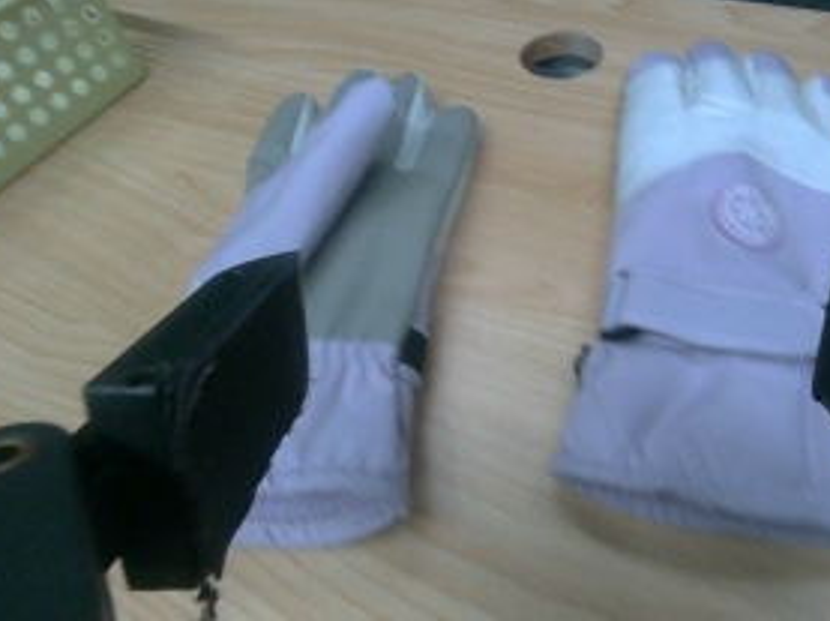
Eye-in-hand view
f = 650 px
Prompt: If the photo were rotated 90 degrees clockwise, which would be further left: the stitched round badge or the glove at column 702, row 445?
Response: the glove

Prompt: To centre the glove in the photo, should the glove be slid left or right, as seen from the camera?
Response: left

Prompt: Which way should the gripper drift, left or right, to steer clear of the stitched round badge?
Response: left

